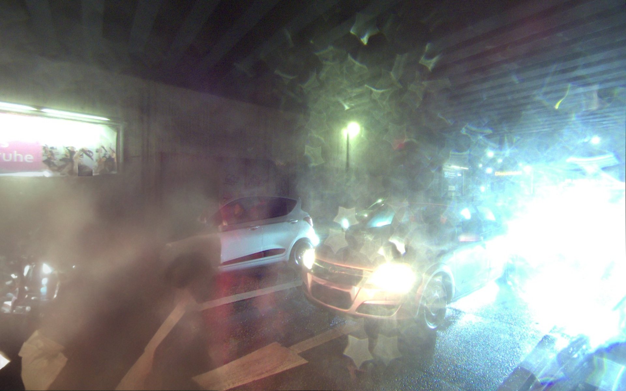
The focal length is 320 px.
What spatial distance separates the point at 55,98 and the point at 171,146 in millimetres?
3183

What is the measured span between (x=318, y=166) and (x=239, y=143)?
4.26m

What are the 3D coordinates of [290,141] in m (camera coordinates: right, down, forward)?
(-0.79, -2.10, 14.14)

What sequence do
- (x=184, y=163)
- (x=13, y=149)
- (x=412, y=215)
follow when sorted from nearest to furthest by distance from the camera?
(x=412, y=215) < (x=13, y=149) < (x=184, y=163)

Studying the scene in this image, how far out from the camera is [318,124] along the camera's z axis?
600 inches

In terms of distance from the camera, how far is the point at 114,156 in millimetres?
9528

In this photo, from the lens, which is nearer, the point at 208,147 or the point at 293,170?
the point at 208,147

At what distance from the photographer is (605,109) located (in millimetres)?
14941

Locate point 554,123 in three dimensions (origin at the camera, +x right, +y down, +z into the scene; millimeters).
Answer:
(13542, -3630, 17878)

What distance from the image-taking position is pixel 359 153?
17239 mm

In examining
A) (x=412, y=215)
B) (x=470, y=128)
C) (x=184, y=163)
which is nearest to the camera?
(x=412, y=215)

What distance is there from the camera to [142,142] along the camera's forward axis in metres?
10.2

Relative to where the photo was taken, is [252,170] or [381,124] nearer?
[252,170]

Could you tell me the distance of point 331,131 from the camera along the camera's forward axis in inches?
622

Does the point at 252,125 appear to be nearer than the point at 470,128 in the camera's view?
Yes

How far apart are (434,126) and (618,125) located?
976 cm

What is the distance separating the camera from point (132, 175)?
9.96 m

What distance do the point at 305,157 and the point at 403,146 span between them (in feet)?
27.4

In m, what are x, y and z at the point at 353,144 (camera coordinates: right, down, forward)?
(2.34, -2.38, 16.99)

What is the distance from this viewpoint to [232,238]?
5.37 metres

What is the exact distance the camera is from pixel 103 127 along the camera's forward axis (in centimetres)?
935

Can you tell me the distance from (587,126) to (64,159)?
81.7 ft

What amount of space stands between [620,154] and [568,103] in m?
54.4
